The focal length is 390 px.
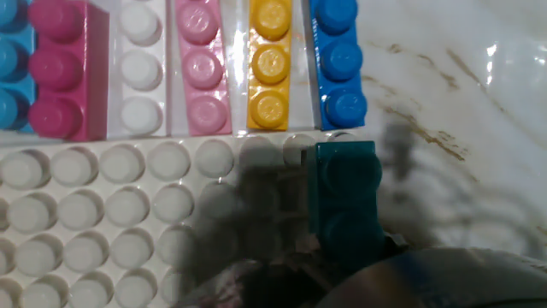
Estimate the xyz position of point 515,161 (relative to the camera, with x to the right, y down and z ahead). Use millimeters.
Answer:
(202, 4, 331)

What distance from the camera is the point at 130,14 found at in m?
0.258

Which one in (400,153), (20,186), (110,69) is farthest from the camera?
(400,153)

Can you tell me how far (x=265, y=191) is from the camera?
285 millimetres

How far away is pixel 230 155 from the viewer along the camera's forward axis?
0.279 metres

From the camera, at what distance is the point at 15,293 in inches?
10.91

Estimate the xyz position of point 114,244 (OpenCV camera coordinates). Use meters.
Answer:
(-0.118, 0.063, 0.279)

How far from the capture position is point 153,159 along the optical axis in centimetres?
27.1

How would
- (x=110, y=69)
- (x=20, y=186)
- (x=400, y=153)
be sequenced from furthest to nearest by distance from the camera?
(x=400, y=153), (x=110, y=69), (x=20, y=186)

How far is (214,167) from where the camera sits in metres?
0.276

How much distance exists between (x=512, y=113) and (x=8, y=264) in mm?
405

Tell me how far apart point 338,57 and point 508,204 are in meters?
0.209

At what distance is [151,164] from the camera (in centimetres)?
27.1

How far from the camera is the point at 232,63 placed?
0.300 metres

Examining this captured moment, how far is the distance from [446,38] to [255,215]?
0.207m

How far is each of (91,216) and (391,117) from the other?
0.239 meters

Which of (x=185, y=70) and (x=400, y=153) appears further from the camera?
(x=400, y=153)

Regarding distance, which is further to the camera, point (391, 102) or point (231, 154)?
point (391, 102)

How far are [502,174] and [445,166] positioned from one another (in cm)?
5.2

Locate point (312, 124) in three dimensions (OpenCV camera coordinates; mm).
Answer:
(27, -26, 312)

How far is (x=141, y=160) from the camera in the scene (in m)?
0.274

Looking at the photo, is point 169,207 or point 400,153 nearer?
point 169,207

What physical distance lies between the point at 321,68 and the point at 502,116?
0.171 m
